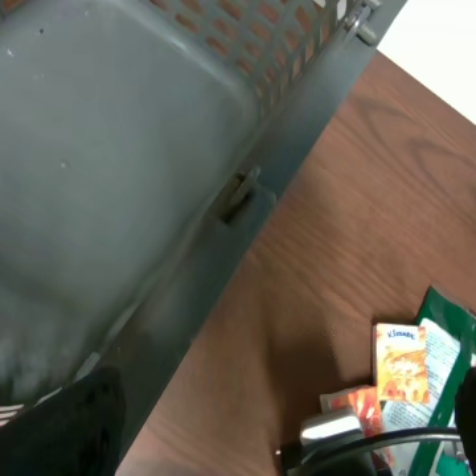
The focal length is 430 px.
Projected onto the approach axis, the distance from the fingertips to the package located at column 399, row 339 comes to twenty-seven centimetres.
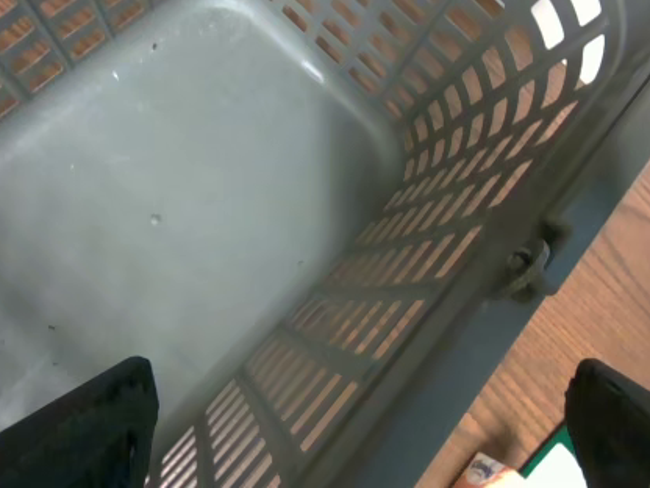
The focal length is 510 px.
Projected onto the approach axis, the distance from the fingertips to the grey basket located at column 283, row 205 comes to twenty-eight centimetres.
